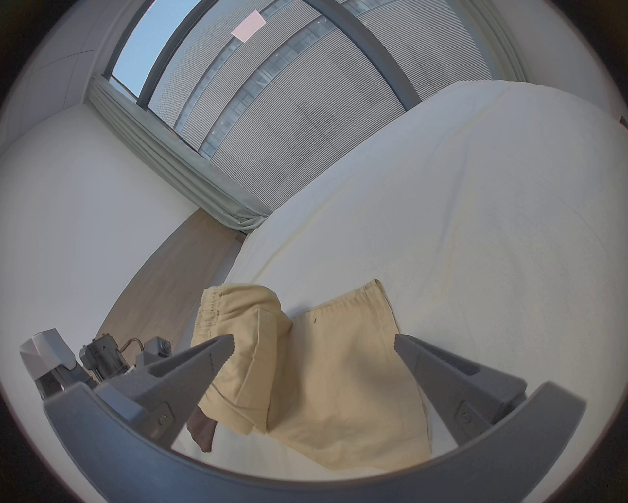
1. Along the viewing direction, how far away is the surface at column 401, row 173 (cm)? Leave out the unit.
40
2. I want to know how far the surface at column 181, row 199 is from the camera. I need it in cm. Leave out the unit.
115
3. Tell me which of the surface at column 213, row 221 and the surface at column 355, row 217 sits nearer to the lens.
surface at column 355, row 217
4. How far does the camera sit from the surface at column 300, row 183 (cm)? Leave out the unit.
125
